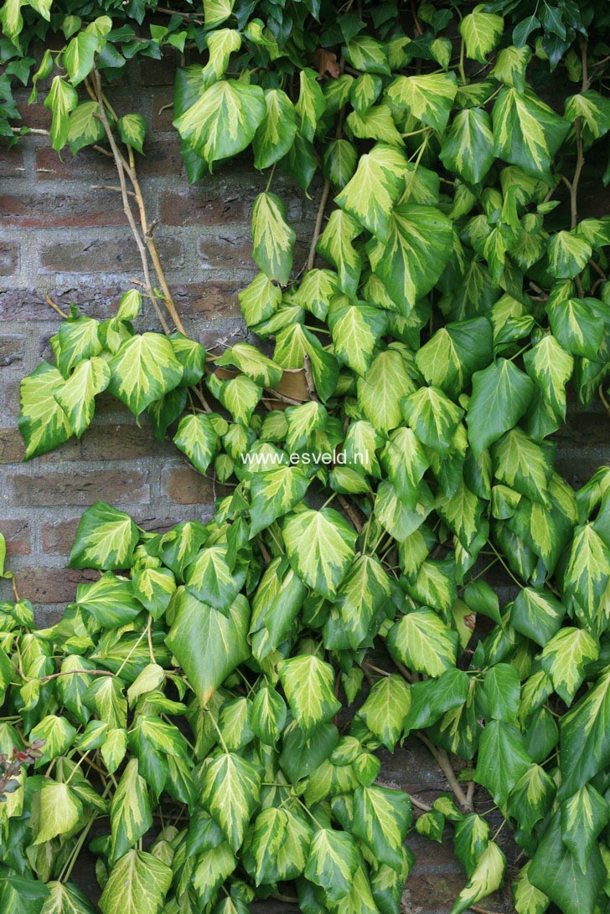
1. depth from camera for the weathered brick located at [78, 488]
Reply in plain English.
The depth of the weathered brick located at [78, 488] is 186.5 cm.
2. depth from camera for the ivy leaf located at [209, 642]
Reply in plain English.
The depth of the ivy leaf located at [209, 642] is 173.7 cm.
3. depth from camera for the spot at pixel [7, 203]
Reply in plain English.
The depth of the spot at pixel [7, 203] is 185.8 cm.
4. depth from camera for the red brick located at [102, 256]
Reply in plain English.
The depth of the red brick located at [102, 256] is 186.1 cm.
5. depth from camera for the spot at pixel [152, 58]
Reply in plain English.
The depth of the spot at pixel [152, 58] is 181.9 cm.
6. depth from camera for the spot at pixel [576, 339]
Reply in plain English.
The depth of the spot at pixel [576, 339] is 171.5 cm.
